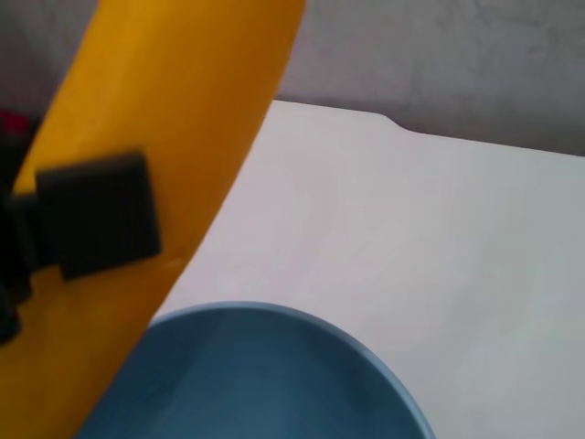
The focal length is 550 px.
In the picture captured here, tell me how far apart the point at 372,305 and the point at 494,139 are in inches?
9.61

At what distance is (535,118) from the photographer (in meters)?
0.496

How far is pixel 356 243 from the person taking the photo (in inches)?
17.39

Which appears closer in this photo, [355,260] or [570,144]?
[355,260]

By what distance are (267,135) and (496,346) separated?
35.9 cm

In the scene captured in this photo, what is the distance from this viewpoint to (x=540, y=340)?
0.336 m

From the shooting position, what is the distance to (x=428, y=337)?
0.355 metres

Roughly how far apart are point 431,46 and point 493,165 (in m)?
0.125

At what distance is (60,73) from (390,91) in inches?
25.09

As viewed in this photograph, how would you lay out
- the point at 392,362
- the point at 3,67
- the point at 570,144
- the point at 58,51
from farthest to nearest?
the point at 3,67 → the point at 58,51 → the point at 570,144 → the point at 392,362

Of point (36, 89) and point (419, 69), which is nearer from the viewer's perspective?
point (419, 69)

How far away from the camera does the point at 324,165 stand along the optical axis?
21.33 inches

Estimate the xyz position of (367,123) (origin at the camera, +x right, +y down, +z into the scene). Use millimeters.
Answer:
(73, -104, 586)

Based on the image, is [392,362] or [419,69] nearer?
[392,362]

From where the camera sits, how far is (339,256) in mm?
434

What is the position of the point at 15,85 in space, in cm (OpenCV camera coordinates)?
(-54.2, -26.0, 107.2)

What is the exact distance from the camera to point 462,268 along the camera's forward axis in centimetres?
39.7

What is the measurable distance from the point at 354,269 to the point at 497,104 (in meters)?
0.220

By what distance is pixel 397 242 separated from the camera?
432 mm

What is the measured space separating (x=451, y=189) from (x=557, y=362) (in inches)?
7.22

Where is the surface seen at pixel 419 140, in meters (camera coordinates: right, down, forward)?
(0.117, -0.078, 0.539)

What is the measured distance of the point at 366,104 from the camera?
0.607m

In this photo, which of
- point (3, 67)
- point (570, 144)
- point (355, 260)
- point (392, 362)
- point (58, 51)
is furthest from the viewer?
point (3, 67)
